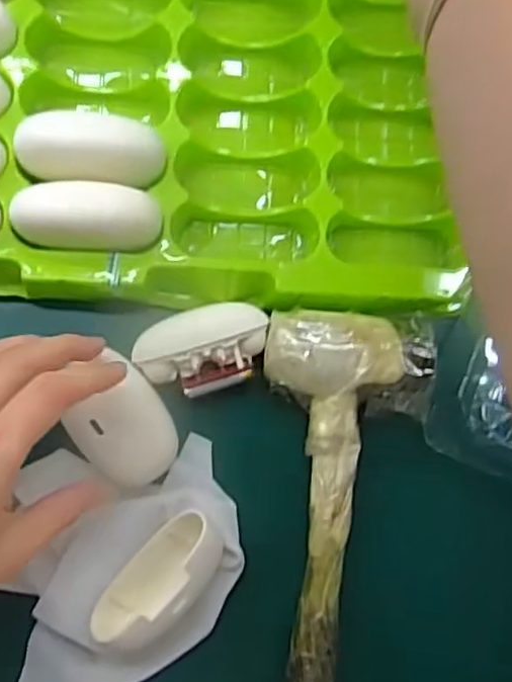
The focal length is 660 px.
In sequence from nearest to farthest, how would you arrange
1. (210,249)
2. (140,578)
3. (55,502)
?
1. (55,502)
2. (140,578)
3. (210,249)

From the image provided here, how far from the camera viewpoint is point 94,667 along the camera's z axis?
0.301m

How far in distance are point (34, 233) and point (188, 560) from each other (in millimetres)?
165

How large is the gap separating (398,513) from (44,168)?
256mm

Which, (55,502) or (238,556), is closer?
(55,502)

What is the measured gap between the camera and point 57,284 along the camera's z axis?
0.300 metres

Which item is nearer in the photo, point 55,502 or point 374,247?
point 55,502

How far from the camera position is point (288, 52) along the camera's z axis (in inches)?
13.58

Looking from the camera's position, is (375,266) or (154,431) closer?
(154,431)

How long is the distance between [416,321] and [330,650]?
0.158 meters

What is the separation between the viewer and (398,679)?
352mm

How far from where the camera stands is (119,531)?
0.302 m

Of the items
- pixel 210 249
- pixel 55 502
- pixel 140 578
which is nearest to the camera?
pixel 55 502

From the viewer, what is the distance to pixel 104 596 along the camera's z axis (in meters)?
0.293

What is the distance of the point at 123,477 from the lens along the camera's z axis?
298 millimetres

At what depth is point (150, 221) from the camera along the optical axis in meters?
0.309

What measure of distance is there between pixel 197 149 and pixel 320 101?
0.218 feet

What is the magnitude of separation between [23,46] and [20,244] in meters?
0.102

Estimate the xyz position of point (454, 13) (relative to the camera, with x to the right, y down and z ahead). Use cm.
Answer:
(6.5, -10.8, 22.5)

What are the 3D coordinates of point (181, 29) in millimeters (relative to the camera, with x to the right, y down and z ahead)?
(-38, -156, 331)

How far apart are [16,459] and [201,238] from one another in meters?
0.153

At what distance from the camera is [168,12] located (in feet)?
1.084

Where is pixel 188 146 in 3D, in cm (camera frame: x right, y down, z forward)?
(-3.4, -9.6, 32.5)
